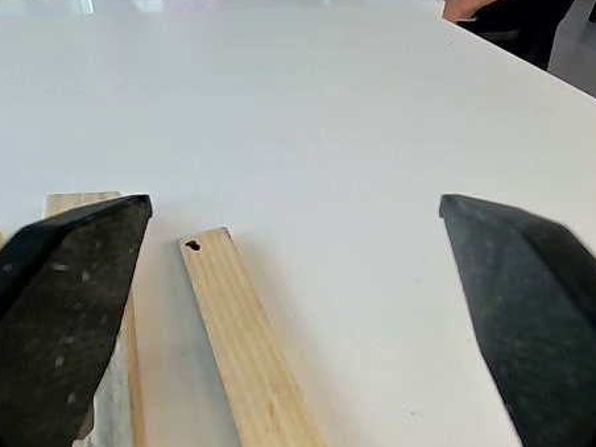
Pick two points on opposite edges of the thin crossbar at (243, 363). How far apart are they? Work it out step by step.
Physical span: about 2.3 cm
Edge pixels: (218, 374), (280, 348)
Span in the image = sqrt((280 - 218)^2 + (374 - 348)^2) = 67 px
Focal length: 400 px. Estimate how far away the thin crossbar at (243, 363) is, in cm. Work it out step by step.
Depth = focal length * physical span / span in the image = 400 * 2.3 / 67 = 13.7 cm
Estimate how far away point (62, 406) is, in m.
0.067
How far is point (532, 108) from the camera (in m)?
0.327
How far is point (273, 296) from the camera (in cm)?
17.7
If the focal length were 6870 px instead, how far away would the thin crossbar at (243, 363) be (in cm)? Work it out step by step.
Depth = focal length * physical span / span in the image = 6870 * 2.3 / 67 = 235.8 cm
